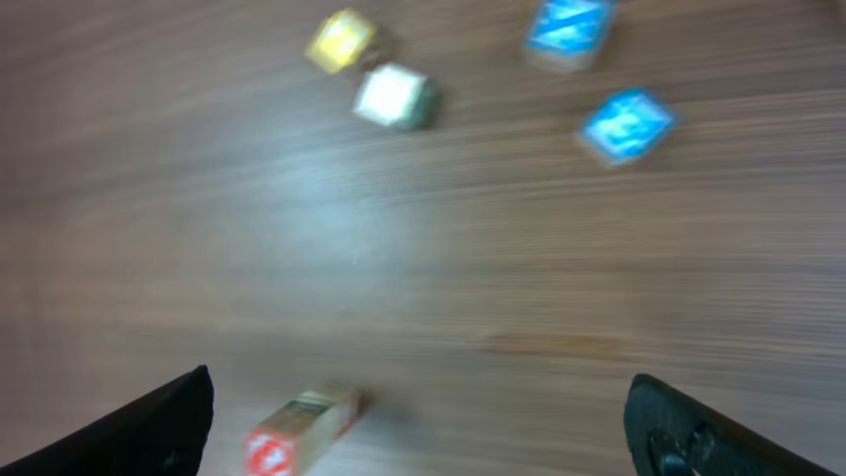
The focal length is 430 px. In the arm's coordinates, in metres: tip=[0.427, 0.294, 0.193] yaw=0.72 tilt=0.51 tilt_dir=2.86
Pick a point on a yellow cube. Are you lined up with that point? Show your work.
Yellow cube: pixel (348, 31)
Where the gripper would land: (506, 287)
Offset right in the picture ≈ -0.103 m
Offset up in the picture ≈ 0.170 m
Picture right, in the arm's axes = (cos(yaw), sin(yaw)) = (cos(0.72), sin(0.72)) = (0.752, 0.659)
Picture up, in the arm's axes = (-sin(yaw), cos(yaw)) = (-0.659, 0.752)
Move = offset right × picture right + offset up × picture up = -0.103 × (0.752, 0.659) + 0.170 × (-0.659, 0.752) = (-0.189, 0.060) m
Target = tip + move = (0.427, 0.294) + (-0.189, 0.060) = (0.238, 0.354) m
Distance to move = √((-0.189)² + 0.060²) = 0.198 m
Lined up (within 0.02 m)? 0.198 ≥ 0.02, so no
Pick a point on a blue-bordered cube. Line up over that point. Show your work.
Blue-bordered cube: pixel (632, 120)
Where the gripper would land: (506, 287)
Offset right in the picture ≈ 0.070 m
Offset up in the picture ≈ 0.098 m
Picture right, in the arm's axes = (cos(yaw), sin(yaw)) = (cos(0.72), sin(0.72)) = (0.752, 0.659)
Picture up, in the arm's axes = (-sin(yaw), cos(yaw)) = (-0.659, 0.752)
Move = offset right × picture right + offset up × picture up = 0.070 × (0.752, 0.659) + 0.098 × (-0.659, 0.752) = (-0.012, 0.120) m
Target = tip + move = (0.427, 0.294) + (-0.012, 0.120) = (0.415, 0.414) m
Distance to move = √((-0.012)² + 0.120²) = 0.121 m
Lined up before the move (within 0.02 m)? 0.121 ≥ 0.02, so no
